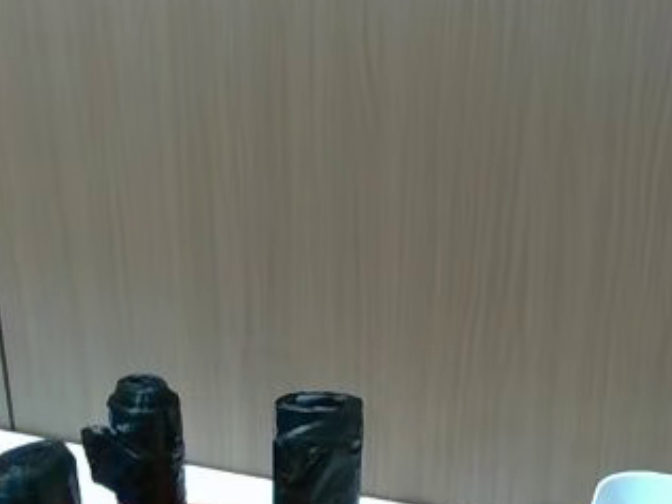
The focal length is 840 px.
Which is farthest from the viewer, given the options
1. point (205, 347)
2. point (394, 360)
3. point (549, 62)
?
point (205, 347)

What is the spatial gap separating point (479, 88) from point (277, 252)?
18.8cm

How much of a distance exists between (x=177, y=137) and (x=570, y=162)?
0.282m

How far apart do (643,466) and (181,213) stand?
38.1cm

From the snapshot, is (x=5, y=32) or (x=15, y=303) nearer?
(x=5, y=32)

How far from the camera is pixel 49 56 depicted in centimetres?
64.1

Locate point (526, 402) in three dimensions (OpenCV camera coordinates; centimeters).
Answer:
(13.5, 10.8, 58.7)

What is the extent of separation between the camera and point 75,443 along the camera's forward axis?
0.729 m

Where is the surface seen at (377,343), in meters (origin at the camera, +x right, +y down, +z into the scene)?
(0.031, 0.068, 0.613)

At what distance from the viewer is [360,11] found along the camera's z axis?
55.6 centimetres

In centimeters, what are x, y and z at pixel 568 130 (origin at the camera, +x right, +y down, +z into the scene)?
(14.8, -7.6, 53.1)

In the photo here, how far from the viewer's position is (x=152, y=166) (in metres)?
0.636

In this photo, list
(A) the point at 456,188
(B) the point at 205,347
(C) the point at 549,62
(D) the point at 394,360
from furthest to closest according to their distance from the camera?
(B) the point at 205,347 > (D) the point at 394,360 > (A) the point at 456,188 > (C) the point at 549,62

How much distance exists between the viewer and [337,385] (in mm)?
633

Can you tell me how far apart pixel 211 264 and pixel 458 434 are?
22.5 cm

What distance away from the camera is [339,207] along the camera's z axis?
0.596 metres

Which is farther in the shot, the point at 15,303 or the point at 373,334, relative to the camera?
the point at 15,303

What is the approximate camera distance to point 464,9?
534mm

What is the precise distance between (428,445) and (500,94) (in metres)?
0.261

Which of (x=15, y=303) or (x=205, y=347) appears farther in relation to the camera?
(x=15, y=303)

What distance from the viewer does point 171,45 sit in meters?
0.607

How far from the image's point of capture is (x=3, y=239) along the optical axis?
2.293ft

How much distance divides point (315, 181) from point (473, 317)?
146 mm
